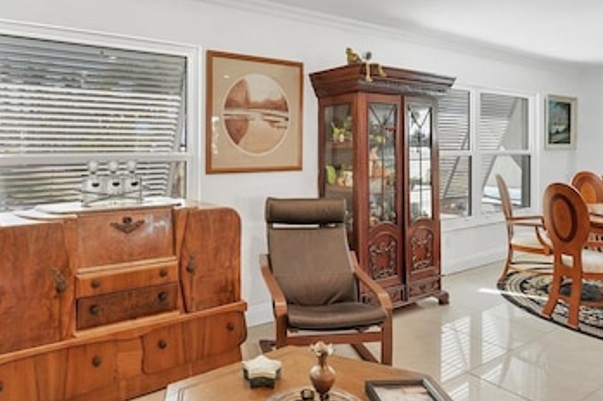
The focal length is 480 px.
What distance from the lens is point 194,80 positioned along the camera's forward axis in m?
3.35

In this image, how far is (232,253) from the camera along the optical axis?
3.06m

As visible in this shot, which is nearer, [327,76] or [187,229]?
[187,229]

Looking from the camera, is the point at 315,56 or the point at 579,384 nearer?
the point at 579,384

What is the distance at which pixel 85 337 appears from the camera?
2524 millimetres

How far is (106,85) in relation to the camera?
3042 mm

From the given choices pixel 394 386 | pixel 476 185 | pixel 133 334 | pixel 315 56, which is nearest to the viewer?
pixel 394 386

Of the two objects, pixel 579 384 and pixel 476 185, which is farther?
pixel 476 185

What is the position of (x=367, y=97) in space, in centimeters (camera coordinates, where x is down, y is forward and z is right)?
(-83, 384, 51)

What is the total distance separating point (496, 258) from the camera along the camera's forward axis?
603cm

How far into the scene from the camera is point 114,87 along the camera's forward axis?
308 centimetres

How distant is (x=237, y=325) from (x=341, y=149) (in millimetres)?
1726

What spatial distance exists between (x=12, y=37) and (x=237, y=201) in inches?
73.7

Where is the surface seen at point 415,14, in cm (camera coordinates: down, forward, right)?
(-161, 410, 97)

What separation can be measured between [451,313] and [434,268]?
1.33 feet

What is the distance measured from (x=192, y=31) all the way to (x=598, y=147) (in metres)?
6.28

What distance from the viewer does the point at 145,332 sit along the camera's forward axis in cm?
273

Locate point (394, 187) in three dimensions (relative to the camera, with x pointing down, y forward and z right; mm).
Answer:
(-131, 4192, 771)

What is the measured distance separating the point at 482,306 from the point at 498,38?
270 centimetres

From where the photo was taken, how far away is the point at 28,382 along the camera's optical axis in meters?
2.38

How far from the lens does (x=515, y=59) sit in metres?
6.02

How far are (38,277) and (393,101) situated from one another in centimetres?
293

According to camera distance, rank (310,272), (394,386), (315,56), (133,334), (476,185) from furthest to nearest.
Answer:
1. (476,185)
2. (315,56)
3. (310,272)
4. (133,334)
5. (394,386)
